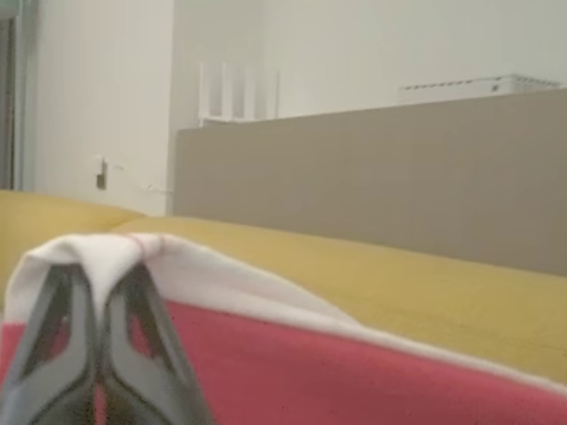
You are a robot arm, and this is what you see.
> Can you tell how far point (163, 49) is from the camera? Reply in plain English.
It's roughly 185cm from the lens.
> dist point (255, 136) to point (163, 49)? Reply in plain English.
53cm
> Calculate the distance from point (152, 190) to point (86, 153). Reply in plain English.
It's about 59cm.
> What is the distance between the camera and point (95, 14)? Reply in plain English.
Looks like 232cm.
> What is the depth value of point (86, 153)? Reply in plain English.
Estimated at 237cm.
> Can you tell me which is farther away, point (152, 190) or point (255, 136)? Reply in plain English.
The farther one is point (152, 190).
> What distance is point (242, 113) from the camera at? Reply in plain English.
187cm.
